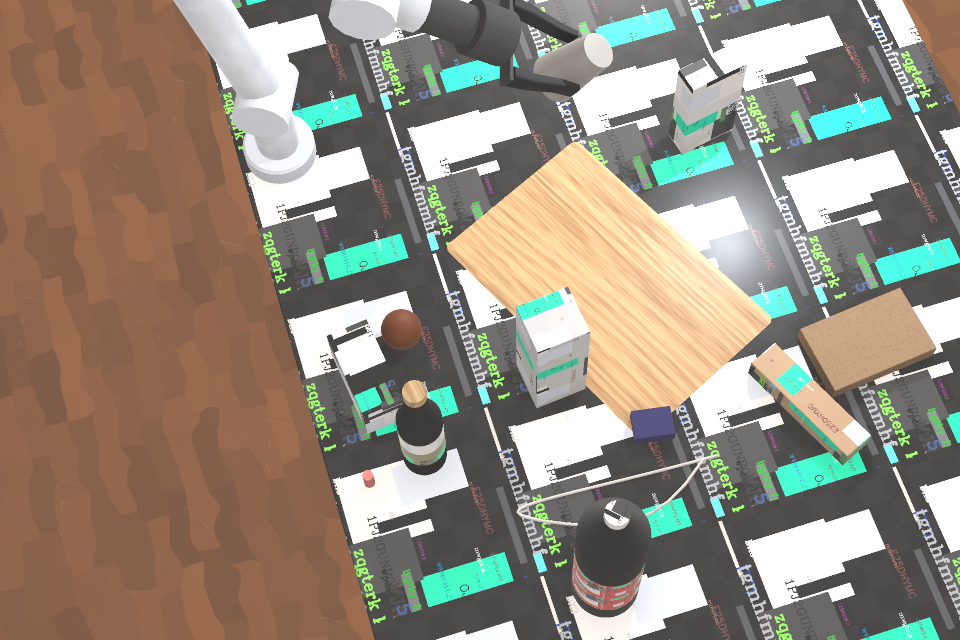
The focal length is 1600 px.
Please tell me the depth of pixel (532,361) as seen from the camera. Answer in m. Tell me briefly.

Roughly 2.09m.

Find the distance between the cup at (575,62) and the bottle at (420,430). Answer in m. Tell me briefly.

0.50m or so.

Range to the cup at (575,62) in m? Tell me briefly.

Maybe 2.03m.

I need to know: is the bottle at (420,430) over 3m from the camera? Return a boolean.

false

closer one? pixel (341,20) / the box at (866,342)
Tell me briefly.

Pixel (341,20), by the look of it.

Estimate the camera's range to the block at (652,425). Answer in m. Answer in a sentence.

I'd estimate 2.17m.

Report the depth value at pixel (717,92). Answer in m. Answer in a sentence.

Its depth is about 2.24m.

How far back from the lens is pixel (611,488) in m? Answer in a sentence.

It's 2.15m away.

